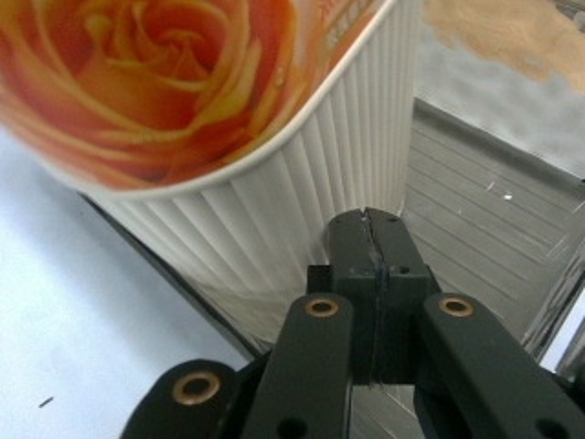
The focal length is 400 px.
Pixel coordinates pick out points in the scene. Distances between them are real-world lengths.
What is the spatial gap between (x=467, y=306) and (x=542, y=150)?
14.6cm

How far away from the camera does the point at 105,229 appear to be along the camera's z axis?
0.210 metres

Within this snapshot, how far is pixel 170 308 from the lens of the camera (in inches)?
7.17

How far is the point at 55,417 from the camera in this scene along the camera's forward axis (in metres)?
0.169

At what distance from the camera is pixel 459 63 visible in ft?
0.578

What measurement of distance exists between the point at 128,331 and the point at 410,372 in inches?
5.56

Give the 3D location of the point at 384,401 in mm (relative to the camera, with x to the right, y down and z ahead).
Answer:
(34, 67, 143)

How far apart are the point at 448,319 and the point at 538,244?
126 mm

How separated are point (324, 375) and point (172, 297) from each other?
14.2 centimetres

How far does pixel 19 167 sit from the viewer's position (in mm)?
244

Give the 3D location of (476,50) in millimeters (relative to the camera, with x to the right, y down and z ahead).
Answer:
(80, -73, 165)

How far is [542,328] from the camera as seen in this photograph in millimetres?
147

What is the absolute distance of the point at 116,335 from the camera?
181 millimetres

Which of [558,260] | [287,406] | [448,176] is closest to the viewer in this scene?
[287,406]

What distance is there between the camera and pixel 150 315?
0.599 feet

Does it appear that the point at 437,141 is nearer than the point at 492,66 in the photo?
No

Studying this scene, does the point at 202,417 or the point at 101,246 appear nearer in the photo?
the point at 202,417
